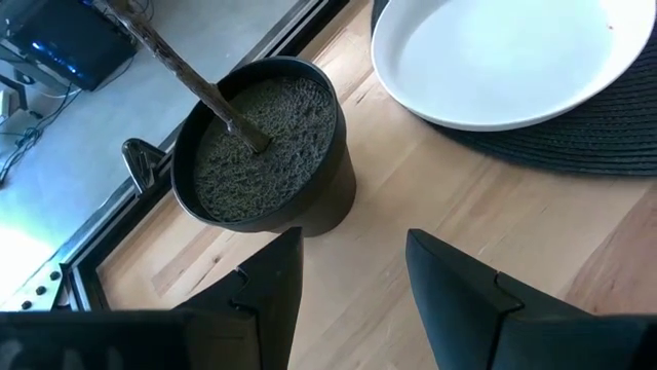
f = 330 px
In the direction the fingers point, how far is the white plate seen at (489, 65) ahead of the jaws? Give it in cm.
19.1 centimeters.
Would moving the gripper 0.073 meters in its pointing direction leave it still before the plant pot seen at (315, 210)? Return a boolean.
True
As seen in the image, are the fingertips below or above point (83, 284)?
Above.
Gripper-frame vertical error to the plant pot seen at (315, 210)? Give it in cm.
Down by 2.9 centimeters.
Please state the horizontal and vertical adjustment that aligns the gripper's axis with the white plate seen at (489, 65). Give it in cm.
Right by 11.8 centimeters and up by 5.8 centimeters.
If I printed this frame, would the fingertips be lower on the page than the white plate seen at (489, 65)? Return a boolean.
True.
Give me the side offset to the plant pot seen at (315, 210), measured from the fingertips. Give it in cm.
Left by 2.0 centimeters.
